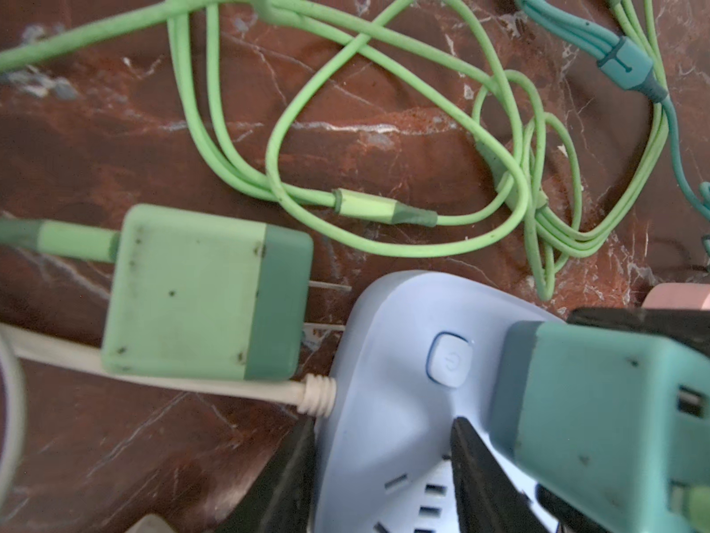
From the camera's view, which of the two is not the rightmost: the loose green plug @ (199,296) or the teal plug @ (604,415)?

the loose green plug

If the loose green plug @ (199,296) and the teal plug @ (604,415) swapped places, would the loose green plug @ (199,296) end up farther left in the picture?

no

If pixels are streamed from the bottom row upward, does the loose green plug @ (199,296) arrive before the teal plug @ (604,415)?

no

